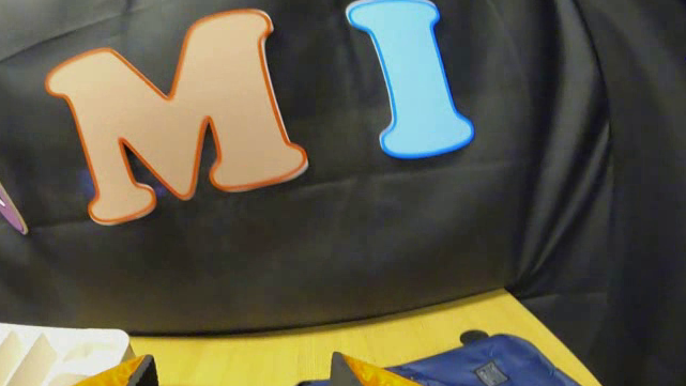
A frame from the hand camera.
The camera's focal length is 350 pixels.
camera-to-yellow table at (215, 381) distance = 0.48 m
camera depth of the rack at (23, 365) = 0.26 m
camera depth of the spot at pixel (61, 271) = 0.49 m
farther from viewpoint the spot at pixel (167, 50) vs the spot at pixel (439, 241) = The spot at pixel (439, 241)
